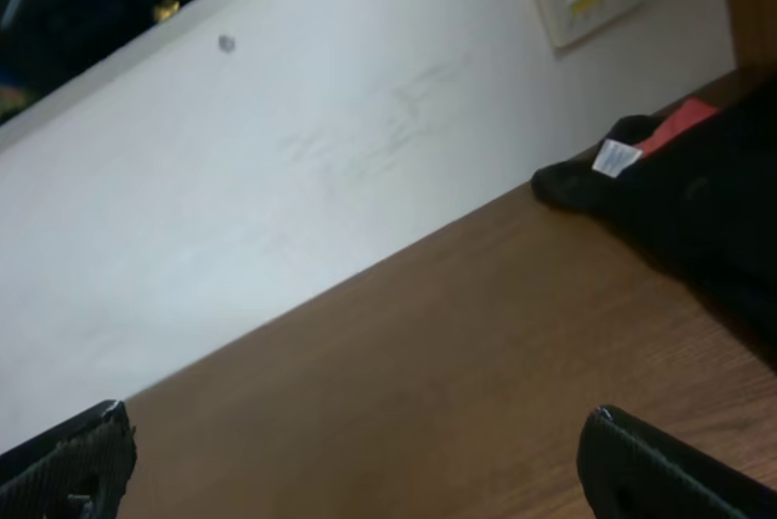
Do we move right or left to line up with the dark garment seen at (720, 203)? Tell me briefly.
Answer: Going by the photo, right.
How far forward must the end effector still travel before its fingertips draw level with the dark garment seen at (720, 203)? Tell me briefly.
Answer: The dark garment seen at (720, 203): 28.2 cm.
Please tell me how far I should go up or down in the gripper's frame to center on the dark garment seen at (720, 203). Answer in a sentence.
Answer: The gripper should go 4.8 cm down.
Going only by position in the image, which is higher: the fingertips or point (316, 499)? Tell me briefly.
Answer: In the image, the fingertips appear higher than point (316, 499).
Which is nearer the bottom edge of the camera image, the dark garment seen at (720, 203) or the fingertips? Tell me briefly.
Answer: The fingertips are closer to the bottom edge than the dark garment seen at (720, 203).
